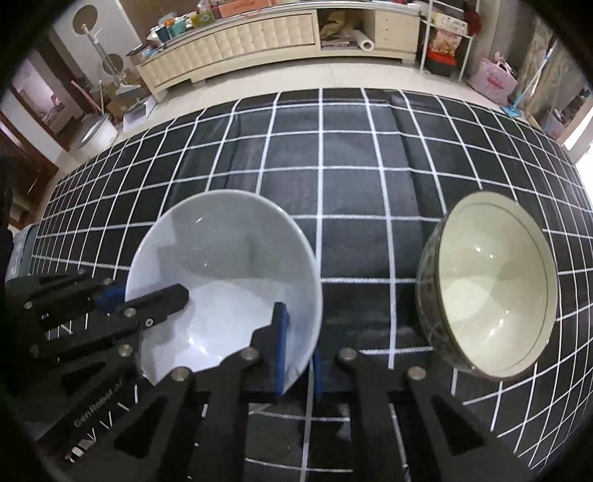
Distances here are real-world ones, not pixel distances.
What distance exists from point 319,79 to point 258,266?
3.831 ft

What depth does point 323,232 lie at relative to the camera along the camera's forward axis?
0.531ft

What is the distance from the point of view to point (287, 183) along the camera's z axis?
0.181 meters

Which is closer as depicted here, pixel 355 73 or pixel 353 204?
pixel 353 204

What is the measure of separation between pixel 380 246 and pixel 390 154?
8.9 centimetres

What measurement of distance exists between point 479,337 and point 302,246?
14.0 centimetres

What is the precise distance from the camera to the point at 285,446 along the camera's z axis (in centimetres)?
11.4

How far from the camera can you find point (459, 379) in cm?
11.1

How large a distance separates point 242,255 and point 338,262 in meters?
0.064

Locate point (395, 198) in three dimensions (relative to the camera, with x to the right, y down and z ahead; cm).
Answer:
(7.7, -4.1, 16.3)

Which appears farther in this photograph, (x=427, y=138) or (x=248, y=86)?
(x=248, y=86)

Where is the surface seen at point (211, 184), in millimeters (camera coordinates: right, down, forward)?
(-80, -63, 194)

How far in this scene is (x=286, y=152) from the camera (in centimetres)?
19.3

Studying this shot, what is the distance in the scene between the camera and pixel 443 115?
0.189 m

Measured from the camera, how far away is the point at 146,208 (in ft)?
0.657

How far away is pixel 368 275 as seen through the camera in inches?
5.79

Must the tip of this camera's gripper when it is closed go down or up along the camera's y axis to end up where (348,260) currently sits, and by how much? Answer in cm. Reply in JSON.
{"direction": "up", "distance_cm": 3.0}

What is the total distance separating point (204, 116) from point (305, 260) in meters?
0.258

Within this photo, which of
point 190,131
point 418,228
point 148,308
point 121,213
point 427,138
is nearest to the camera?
point 148,308

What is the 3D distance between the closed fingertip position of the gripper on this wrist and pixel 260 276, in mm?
32

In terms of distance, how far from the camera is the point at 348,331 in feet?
0.450

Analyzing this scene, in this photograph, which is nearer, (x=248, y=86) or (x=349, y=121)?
(x=349, y=121)

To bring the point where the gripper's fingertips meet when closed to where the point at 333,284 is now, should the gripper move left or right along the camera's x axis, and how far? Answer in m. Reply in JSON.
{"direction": "right", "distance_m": 0.023}

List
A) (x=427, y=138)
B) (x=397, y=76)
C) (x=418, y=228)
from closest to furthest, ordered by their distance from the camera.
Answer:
(x=418, y=228)
(x=427, y=138)
(x=397, y=76)

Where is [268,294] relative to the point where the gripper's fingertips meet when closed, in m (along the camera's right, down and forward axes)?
(-0.018, -0.011, 0.003)

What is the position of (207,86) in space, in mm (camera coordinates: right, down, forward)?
(-547, -1004, 1032)

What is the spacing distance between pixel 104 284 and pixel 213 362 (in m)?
0.087
